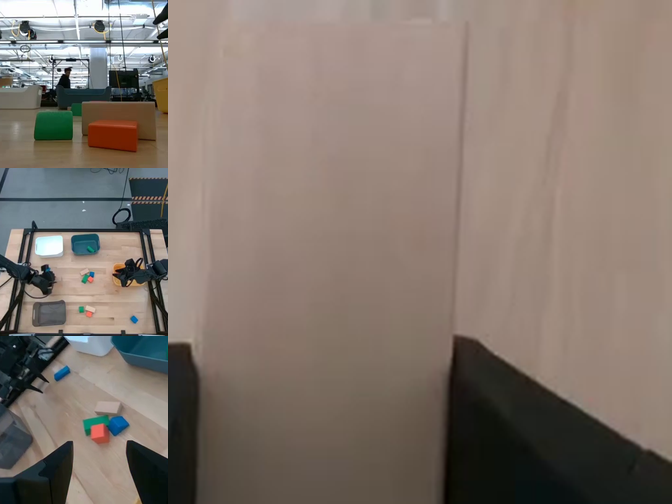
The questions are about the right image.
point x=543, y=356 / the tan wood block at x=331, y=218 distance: 76 millimeters.
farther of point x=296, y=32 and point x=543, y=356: Point x=543, y=356.
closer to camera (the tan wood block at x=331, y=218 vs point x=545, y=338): The tan wood block at x=331, y=218.
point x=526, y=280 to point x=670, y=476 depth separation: 91 millimeters.
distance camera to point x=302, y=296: 99 millimeters.
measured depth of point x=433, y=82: 100 millimeters.
